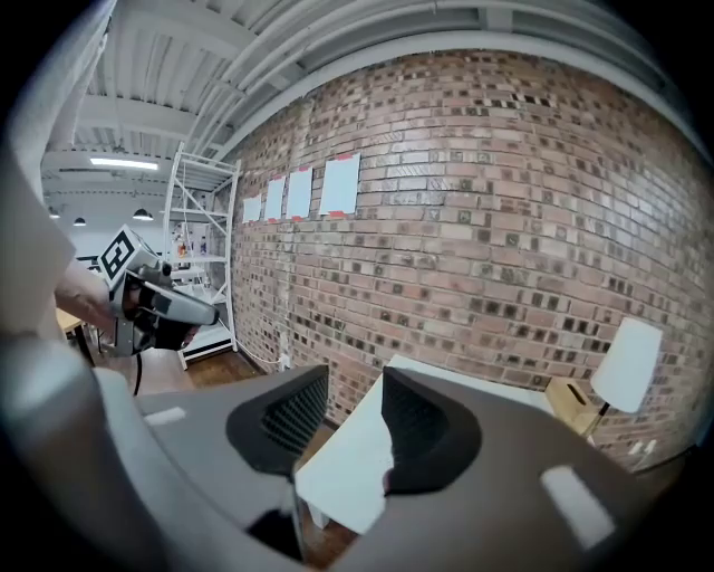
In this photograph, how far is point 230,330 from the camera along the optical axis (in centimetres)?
151.7

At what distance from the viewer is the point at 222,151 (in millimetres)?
1599

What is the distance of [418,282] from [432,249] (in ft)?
0.438

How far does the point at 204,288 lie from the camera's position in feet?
4.610

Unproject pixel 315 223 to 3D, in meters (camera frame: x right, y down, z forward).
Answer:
(-0.223, -0.322, 0.855)

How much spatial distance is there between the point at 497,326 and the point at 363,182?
0.806 metres

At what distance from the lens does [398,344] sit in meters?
0.694

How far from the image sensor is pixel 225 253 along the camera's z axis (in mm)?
1359

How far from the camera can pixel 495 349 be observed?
50.1cm

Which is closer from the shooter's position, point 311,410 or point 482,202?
point 311,410

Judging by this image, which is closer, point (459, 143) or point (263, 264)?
point (459, 143)

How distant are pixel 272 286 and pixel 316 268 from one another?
43.9 centimetres

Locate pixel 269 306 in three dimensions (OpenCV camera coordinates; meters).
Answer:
(-0.639, 0.163, 1.143)

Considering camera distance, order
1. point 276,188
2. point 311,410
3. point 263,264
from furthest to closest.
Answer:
point 263,264 → point 276,188 → point 311,410

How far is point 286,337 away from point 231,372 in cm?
85.1

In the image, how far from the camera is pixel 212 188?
1.521m

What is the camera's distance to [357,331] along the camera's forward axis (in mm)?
791

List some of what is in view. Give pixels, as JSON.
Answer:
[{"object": "table", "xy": [347, 469]}, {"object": "lamp", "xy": [624, 362]}]
